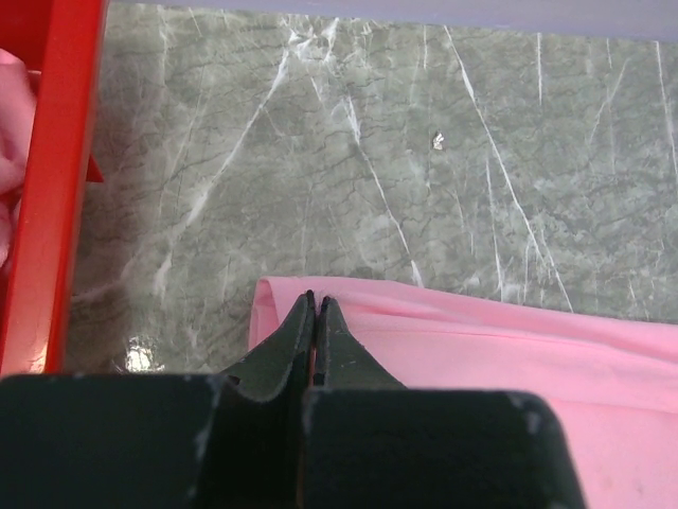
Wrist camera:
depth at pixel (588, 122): 33.1 cm
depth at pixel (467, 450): 3.1 cm
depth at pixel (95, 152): 20.4 cm
